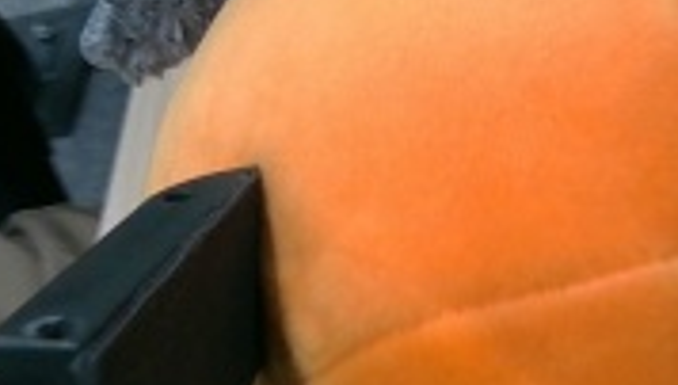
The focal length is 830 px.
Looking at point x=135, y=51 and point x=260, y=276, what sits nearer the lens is point x=260, y=276.
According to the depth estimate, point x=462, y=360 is 7.9 cm from the camera.
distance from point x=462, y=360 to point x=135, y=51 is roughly 10.6 cm
